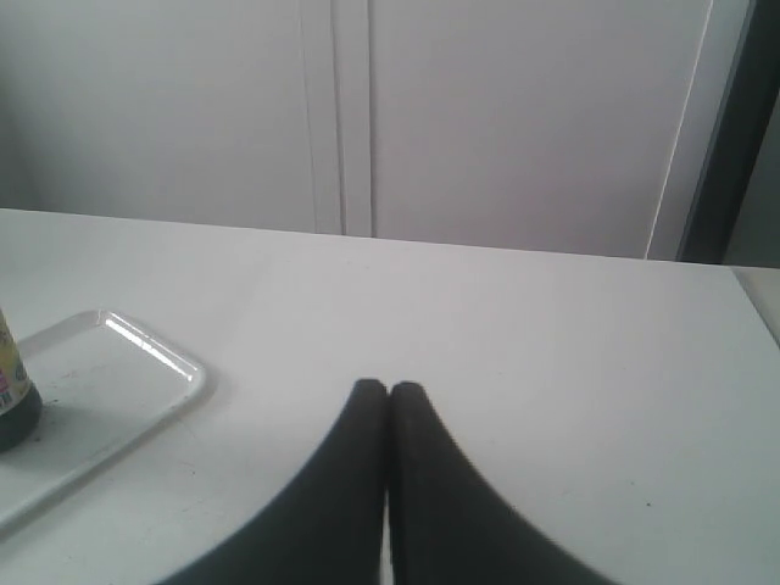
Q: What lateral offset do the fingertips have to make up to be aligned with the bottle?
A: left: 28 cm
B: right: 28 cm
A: A
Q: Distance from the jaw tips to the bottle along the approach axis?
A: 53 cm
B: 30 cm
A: B
